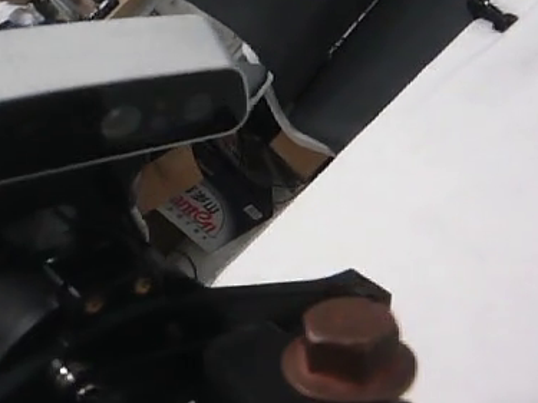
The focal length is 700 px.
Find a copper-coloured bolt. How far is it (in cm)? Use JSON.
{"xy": [350, 359], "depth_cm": 10.0}
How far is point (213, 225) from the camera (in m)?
2.080
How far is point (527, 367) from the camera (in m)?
0.464
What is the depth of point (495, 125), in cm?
62.4
